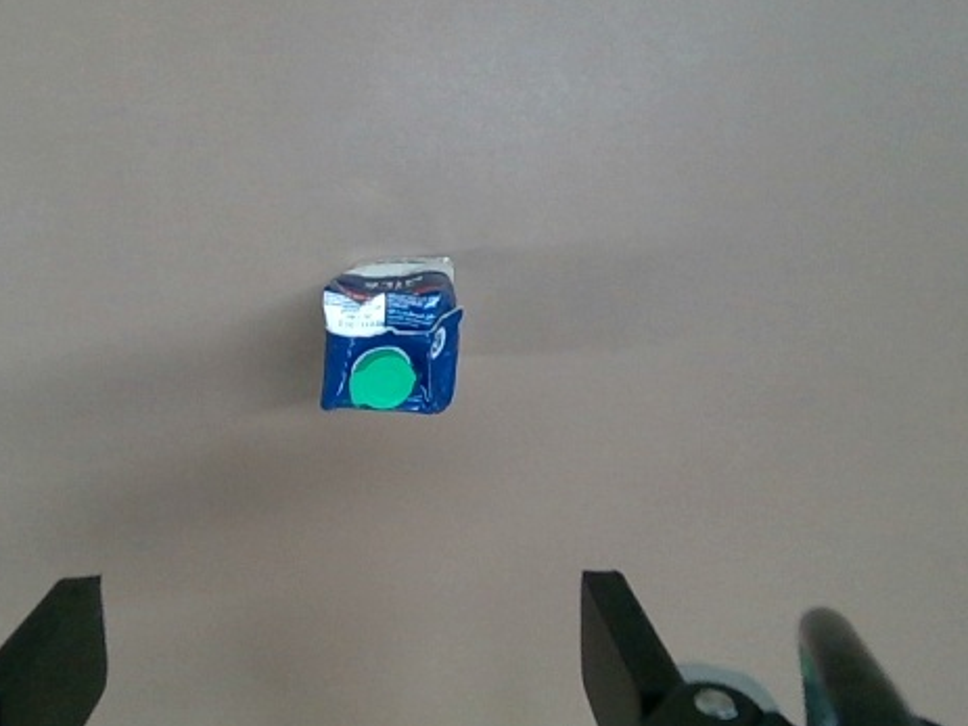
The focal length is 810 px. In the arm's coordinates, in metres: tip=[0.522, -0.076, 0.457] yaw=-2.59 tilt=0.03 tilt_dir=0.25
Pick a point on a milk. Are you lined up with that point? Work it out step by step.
Milk: pixel (385, 346)
Going straight down, the gripper lands at: (386, 353)
Gap right in the image ~ 0.000 m
Gap up in the image ~ 0.004 m
Image right, in the arm's axes = (cos(yaw), sin(yaw)) = (cos(-2.59), sin(-2.59)) = (-0.852, -0.524)
Image up, in the arm's axes = (-sin(yaw), cos(yaw)) = (0.524, -0.852)
Move = gap right * image right + gap up * image up = 0.000 * (-0.852, -0.524) + 0.004 * (0.524, -0.852) = (0.002, -0.003) m
Target = tip + move = (0.522, -0.076) + (0.002, -0.003) = (0.524, -0.079) m
Length of the move = sqrt(0.002**2 + (-0.003)**2) = 0.004 m
Lined up (within 0.02 m)? 0.004 < 0.02, so yes
